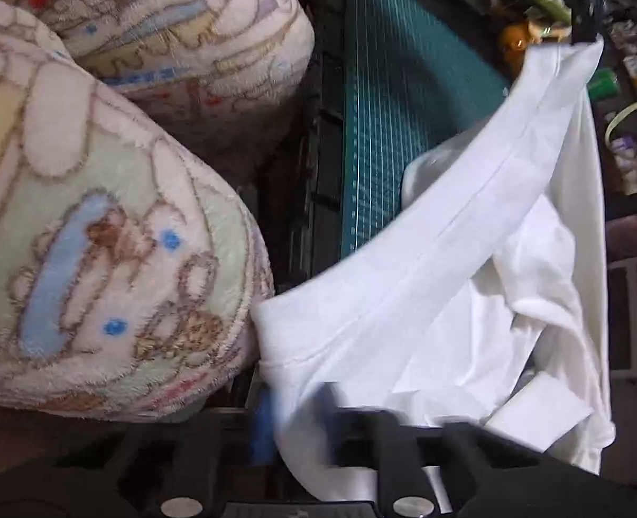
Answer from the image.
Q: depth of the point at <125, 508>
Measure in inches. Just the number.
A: 2
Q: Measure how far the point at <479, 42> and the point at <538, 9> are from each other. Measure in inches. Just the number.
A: 4
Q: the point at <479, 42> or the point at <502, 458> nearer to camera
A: point at <502, 458>
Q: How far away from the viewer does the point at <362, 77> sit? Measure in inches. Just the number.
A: 11
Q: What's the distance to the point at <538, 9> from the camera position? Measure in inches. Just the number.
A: 16
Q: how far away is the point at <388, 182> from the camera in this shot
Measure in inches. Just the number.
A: 11
